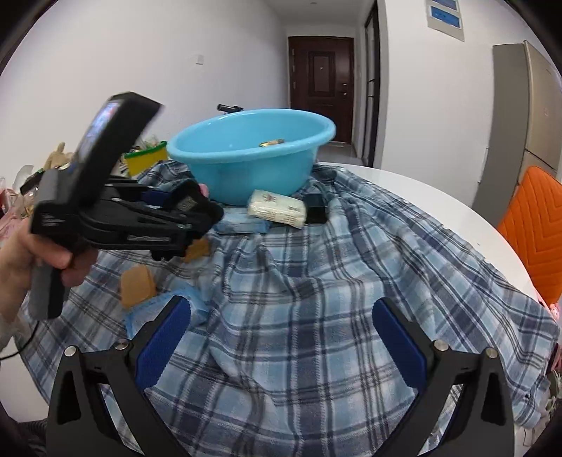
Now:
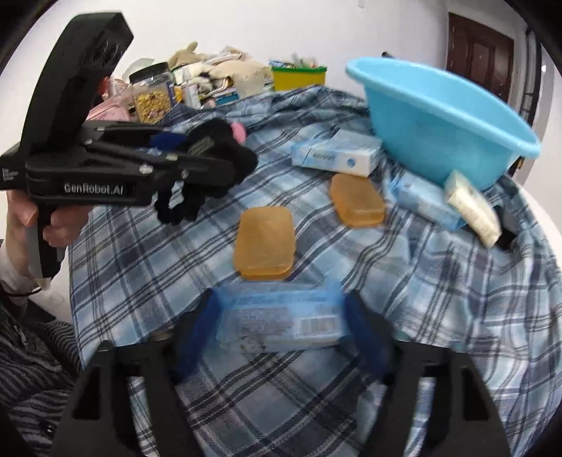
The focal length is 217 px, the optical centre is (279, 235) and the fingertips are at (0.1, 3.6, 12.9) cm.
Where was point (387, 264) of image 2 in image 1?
[208, 272]
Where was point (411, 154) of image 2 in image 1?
[221, 195]
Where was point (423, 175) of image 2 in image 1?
[234, 204]
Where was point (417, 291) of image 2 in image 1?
[241, 280]
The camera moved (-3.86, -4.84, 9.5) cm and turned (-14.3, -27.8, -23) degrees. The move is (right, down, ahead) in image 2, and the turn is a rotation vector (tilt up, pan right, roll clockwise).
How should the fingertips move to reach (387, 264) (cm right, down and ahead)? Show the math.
Same point in image 1: (208, 272)
Lens distortion: too large to triangulate
Depth ≈ 13.6 cm
Right of the camera ≈ 7.5 cm
Down from the camera ≈ 2.0 cm
From the fingertips = (right, down, depth) - fingertips = (7.5, 2.0, 13.6) - (0.1, 3.6, 12.9) = (7.4, -1.6, 0.7) cm
Between the fingers? no
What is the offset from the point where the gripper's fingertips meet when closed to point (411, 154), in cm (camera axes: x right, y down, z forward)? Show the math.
Same point in image 1: (221, 195)
Lens distortion: too large to triangulate
Depth ≈ 20.6 cm
Right of the camera ≈ 15.4 cm
Down from the camera ≈ -9.4 cm
From the fingertips = (right, down, depth) - fingertips = (15.4, -9.4, 20.6) - (0.1, 3.6, 12.9) = (15.3, -13.0, 7.7) cm
Between the fingers? no
